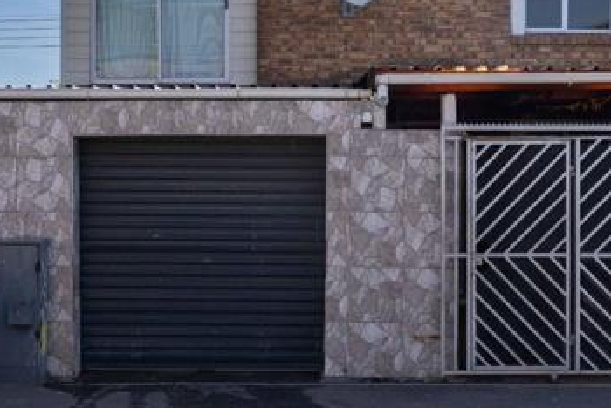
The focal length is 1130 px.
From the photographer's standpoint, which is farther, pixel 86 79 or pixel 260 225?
pixel 86 79

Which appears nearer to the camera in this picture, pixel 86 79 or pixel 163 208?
pixel 163 208

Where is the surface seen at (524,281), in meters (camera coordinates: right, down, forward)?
(2.19, 0.78, 11.55)

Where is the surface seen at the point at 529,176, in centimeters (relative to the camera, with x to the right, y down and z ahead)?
(225, -27, 1160)

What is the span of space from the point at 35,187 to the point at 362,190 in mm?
3330

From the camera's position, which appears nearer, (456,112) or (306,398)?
(306,398)

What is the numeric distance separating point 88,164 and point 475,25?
5866 millimetres

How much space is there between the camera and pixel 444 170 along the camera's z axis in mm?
11495

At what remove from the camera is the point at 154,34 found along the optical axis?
1528cm

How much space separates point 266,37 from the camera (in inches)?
586

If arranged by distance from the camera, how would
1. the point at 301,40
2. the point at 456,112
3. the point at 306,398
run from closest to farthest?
the point at 306,398
the point at 456,112
the point at 301,40

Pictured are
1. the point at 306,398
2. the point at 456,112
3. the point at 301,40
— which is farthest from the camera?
the point at 301,40

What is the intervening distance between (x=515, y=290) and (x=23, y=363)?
4.99m

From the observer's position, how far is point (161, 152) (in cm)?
1186

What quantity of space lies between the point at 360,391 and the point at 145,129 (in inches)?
135

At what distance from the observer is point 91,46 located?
15.2m

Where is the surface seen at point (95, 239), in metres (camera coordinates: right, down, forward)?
(-2.22, 0.38, 11.81)

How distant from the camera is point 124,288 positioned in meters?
11.8

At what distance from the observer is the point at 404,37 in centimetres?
1494

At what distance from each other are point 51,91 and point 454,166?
4.16 metres

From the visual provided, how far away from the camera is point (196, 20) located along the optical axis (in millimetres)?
15314

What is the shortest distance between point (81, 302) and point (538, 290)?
15.4ft

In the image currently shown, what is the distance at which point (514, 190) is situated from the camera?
37.9 ft
